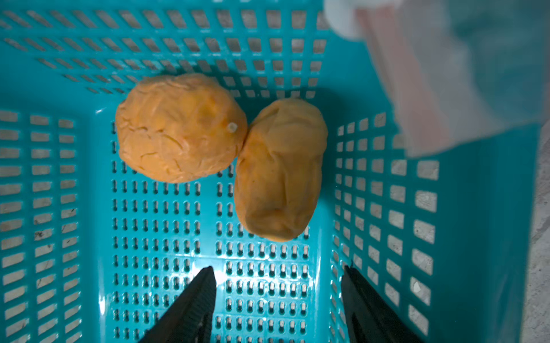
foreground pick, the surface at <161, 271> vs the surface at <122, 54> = surface at <122, 54>
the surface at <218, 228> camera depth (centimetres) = 16.8
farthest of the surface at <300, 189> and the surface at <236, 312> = surface at <236, 312>
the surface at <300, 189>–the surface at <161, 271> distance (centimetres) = 15.0
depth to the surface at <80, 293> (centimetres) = 16.0
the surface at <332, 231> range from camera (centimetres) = 15.5
